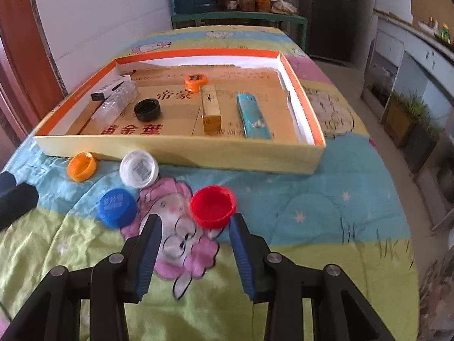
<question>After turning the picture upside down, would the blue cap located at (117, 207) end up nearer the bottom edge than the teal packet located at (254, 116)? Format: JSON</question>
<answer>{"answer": "no"}</answer>
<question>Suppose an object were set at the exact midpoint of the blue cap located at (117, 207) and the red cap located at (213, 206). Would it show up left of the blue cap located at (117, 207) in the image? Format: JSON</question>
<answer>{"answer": "no"}</answer>
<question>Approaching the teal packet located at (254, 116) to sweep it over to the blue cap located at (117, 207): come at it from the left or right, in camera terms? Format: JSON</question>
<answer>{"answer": "right"}</answer>
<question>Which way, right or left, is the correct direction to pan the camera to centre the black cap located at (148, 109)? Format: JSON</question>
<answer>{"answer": "left"}</answer>
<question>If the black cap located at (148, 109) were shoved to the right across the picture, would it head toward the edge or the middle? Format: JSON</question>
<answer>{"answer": "the middle"}</answer>
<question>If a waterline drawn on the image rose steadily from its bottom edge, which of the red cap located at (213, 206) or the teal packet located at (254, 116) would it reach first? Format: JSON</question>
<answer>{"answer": "the red cap"}</answer>
